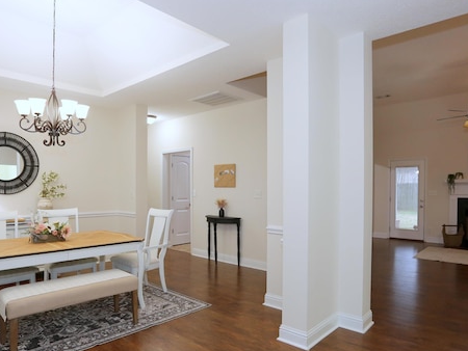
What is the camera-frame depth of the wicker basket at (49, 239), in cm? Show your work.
Opposite edges: (29, 239), (65, 238)
Real size across the view ≈ 34.1 cm
Size in the image = sqrt((65 - 29)^2 + (239 - 238)^2) = 36 px
Focal length ≈ 330 px
Depth = focal length * real size / size in the image = 330 * 34.1 / 36 = 312.6 cm
